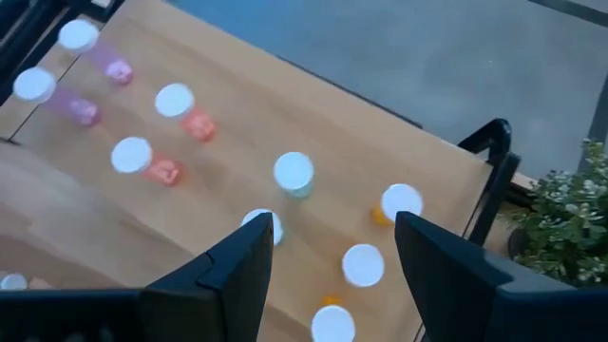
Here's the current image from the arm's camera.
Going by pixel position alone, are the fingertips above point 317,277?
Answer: yes
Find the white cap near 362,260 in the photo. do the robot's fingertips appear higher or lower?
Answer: higher
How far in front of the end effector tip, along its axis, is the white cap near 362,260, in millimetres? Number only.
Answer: 69
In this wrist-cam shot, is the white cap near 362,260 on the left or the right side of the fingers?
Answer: right
